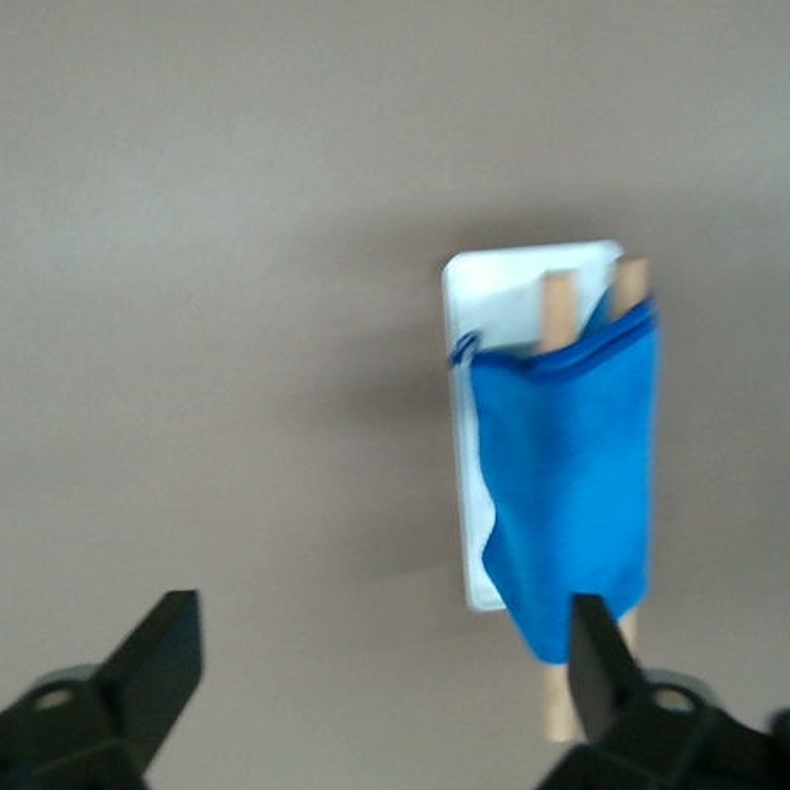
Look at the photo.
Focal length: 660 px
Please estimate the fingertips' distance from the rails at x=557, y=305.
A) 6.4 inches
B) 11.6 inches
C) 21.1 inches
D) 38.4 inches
A) 6.4 inches
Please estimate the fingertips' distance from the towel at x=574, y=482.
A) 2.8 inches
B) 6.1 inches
B) 6.1 inches
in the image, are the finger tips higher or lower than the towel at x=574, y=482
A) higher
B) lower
B) lower
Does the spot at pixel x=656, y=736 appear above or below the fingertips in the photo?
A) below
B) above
A) below
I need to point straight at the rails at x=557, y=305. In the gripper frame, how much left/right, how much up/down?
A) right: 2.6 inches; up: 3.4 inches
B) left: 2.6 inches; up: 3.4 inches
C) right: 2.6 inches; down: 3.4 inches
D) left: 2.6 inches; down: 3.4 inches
A) right: 2.6 inches; up: 3.4 inches
